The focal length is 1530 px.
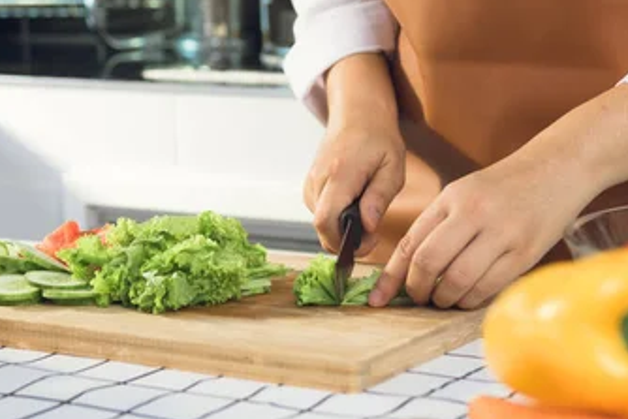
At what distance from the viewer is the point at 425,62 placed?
157cm

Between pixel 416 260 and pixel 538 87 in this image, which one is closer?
pixel 416 260

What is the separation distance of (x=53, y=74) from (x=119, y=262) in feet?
4.42

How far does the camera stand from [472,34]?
4.99ft

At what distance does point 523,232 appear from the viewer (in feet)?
4.10

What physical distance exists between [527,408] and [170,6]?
2.49 m

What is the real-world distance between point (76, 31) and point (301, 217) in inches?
43.7

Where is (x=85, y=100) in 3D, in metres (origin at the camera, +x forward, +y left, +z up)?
(2.54, 0.38, 0.18)

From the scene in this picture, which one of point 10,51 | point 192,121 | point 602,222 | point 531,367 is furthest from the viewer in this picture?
point 10,51

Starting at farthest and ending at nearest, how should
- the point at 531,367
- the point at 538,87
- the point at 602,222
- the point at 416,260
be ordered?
the point at 538,87 → the point at 416,260 → the point at 602,222 → the point at 531,367

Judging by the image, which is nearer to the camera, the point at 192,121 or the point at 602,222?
the point at 602,222

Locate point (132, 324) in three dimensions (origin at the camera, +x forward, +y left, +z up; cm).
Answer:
(123, 15, -9)

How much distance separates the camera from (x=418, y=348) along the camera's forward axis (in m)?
1.18

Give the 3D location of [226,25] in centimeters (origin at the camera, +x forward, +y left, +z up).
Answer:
(286, 16, 35)

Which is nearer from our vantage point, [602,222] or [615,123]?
[602,222]

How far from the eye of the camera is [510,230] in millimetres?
1246

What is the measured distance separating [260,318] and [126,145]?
1298 mm

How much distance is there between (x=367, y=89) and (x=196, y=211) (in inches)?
36.3

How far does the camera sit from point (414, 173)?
1617mm

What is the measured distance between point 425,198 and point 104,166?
3.45ft

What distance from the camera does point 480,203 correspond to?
1.24 m

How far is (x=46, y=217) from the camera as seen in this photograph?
2613mm

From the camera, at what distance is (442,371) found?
3.77 feet
